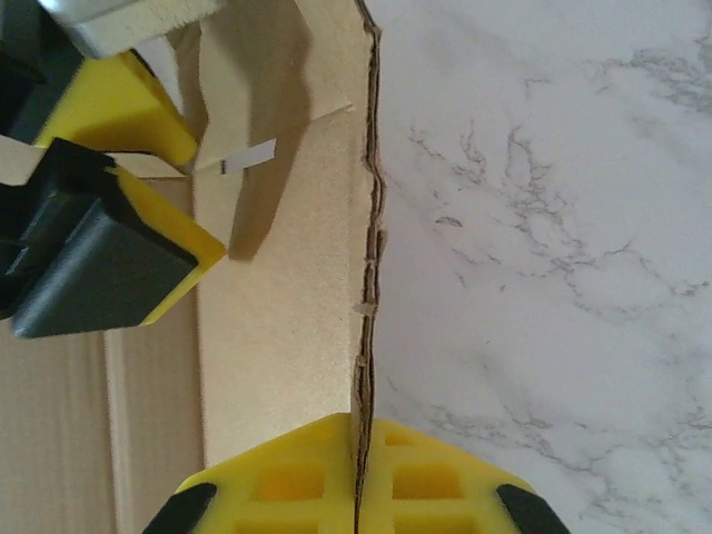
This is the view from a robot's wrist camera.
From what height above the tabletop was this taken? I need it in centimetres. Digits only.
23.9

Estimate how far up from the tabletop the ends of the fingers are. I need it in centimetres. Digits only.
15.0

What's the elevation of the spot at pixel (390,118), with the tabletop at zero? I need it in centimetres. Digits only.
0.0

